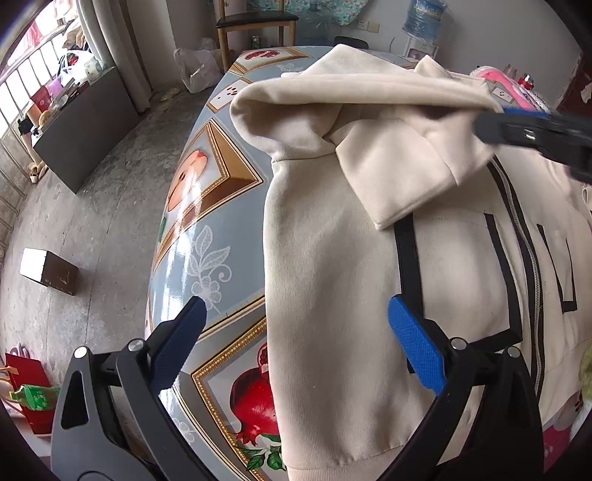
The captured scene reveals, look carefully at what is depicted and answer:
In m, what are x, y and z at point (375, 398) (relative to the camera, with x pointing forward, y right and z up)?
(0.100, 0.045, -0.093)

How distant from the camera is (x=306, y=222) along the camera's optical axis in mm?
150

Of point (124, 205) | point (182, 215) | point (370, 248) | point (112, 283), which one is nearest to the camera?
point (370, 248)

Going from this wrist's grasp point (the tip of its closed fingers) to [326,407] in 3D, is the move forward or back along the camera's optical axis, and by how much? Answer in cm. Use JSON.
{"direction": "back", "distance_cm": 3.3}

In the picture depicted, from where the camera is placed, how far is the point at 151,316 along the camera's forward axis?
0.473 feet

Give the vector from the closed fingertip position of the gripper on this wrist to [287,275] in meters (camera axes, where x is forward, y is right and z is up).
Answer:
(0.002, -0.006, 0.011)

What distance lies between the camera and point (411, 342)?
80 millimetres

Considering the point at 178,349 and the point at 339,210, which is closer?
the point at 178,349

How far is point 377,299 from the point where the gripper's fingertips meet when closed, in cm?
5.0

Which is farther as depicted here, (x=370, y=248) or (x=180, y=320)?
(x=370, y=248)

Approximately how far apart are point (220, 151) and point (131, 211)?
2.546ft

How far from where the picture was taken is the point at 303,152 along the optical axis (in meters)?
0.165

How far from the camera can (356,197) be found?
161 millimetres

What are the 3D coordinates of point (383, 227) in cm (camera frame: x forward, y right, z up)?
(15.0, 5.9, 0.6)

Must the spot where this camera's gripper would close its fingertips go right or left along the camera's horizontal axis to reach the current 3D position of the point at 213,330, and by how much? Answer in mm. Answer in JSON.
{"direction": "left", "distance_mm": 53}

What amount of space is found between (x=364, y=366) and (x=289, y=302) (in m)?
0.058

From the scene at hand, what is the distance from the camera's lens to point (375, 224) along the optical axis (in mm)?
151

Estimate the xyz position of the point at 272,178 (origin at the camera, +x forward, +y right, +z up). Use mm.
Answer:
(176, -20, 45)

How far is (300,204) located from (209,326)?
0.101 m

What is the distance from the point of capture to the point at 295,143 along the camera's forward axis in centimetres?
16.1

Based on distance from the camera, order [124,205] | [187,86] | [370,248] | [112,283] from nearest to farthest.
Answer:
[370,248] < [112,283] < [124,205] < [187,86]

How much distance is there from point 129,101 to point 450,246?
141.5cm

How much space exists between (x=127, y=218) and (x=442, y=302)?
95.6 cm

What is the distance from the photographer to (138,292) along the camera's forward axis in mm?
590

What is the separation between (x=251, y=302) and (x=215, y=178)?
10.7 centimetres

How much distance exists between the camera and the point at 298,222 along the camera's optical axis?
15.0 centimetres

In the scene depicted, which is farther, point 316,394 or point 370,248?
point 370,248
